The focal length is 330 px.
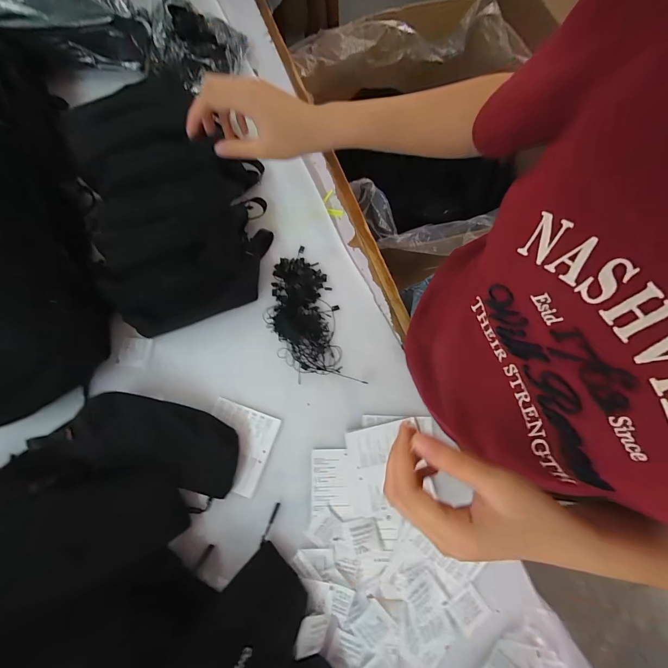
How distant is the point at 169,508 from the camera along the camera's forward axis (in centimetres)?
39.0

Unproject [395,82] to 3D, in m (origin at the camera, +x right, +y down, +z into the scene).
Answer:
(0.178, -0.728, 0.946)

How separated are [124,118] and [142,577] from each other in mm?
527

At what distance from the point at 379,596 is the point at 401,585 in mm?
29

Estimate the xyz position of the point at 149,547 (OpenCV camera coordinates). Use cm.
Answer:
(-20.6, 23.7, 36.4)

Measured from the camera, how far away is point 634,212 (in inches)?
6.81

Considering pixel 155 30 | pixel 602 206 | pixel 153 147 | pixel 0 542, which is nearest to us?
pixel 602 206

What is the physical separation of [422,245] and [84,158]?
560 mm

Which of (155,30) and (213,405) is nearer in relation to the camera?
(213,405)

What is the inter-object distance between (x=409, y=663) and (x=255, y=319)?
44.6cm

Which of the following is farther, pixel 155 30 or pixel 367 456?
pixel 155 30

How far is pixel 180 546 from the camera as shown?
1.240ft

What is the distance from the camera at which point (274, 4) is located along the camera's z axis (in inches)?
34.25

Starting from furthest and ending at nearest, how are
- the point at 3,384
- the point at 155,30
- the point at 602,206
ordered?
the point at 155,30 > the point at 3,384 > the point at 602,206

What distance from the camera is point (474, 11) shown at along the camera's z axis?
0.831m

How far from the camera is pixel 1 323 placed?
0.345m

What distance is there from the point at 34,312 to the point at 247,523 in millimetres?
344

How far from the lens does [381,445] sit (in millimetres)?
409

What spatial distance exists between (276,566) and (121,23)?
76.0cm

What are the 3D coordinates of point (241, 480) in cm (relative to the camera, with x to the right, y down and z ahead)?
(-11.6, 18.4, 40.9)

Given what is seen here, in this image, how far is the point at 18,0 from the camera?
0.439 meters

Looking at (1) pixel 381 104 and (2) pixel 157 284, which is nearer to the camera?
(1) pixel 381 104

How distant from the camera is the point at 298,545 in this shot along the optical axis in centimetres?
39.0
